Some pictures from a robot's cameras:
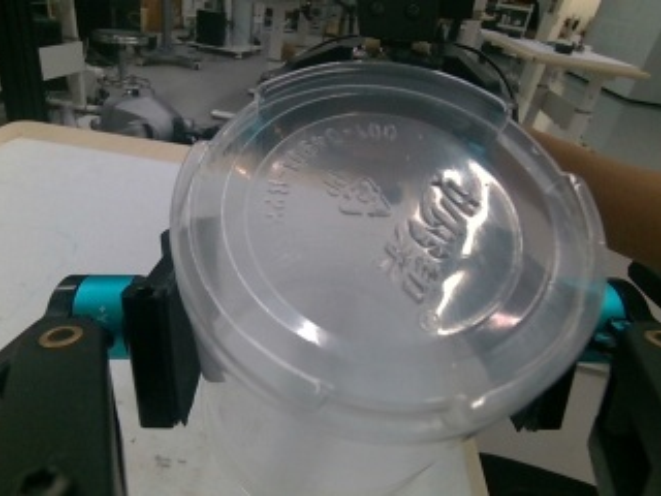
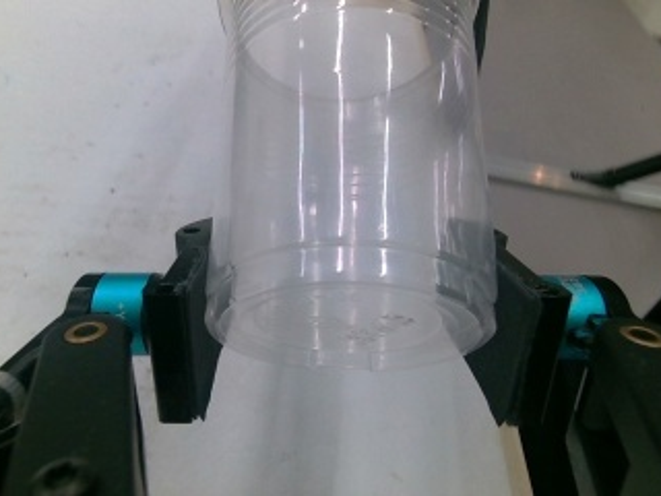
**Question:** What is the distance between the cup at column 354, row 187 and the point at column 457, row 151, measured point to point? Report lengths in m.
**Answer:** 0.02 m

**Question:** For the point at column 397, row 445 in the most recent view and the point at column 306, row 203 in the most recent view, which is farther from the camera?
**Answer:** the point at column 397, row 445 in the most recent view

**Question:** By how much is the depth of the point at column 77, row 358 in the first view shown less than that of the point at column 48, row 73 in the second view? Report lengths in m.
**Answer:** 0.24 m

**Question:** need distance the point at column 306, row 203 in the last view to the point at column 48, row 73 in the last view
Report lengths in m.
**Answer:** 0.32 m

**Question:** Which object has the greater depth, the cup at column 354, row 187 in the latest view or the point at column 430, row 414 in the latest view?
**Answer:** the point at column 430, row 414 in the latest view

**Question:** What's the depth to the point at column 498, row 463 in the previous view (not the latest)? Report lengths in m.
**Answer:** 0.48 m

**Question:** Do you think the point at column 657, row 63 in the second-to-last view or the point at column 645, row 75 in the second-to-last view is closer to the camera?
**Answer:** the point at column 645, row 75 in the second-to-last view

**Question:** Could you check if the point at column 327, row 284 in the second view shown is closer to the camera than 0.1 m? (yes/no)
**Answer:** yes

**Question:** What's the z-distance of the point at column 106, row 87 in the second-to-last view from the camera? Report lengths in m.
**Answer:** 2.70 m

